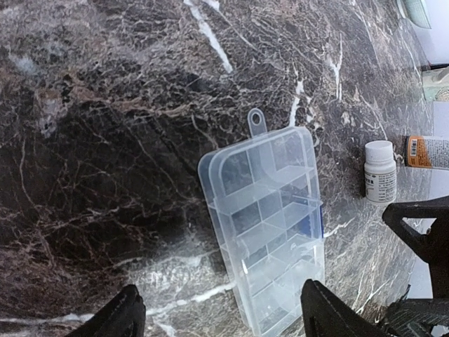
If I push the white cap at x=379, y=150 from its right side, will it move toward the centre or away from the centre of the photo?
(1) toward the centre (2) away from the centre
(1)
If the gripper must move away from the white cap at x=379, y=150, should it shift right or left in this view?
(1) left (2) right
(1)
